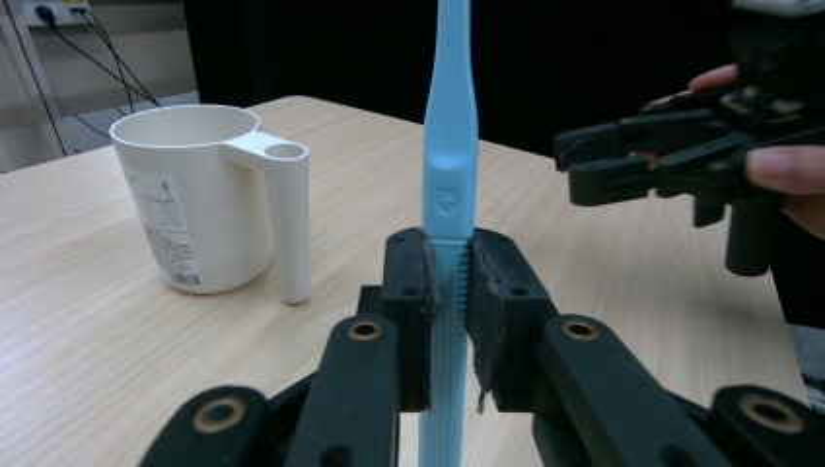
Compute the depth of the blue toothbrush seen at (450, 119) in camera coordinates. [millimetres] Reply in plain English.

Its depth is about 87 mm.

Distance of the mug seen at (216, 174) from the lens (millimetres)? Reply in plain English.

Close to 215 mm.

Teleop here, how wide is the mug seen at (216, 174) so I can set the jaws (millimetres)? Reply in plain English.

Around 94 mm across.

